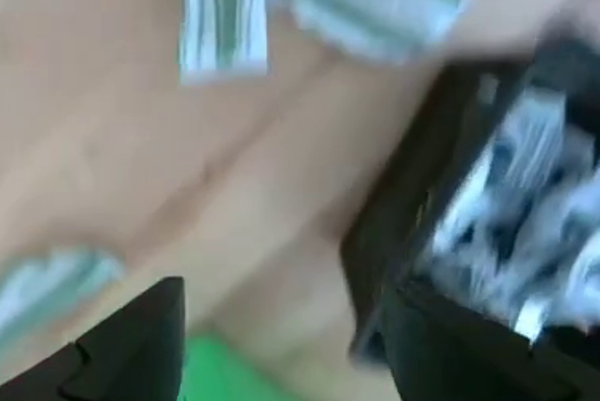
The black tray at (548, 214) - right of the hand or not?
yep
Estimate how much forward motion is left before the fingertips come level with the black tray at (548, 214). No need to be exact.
~8 cm
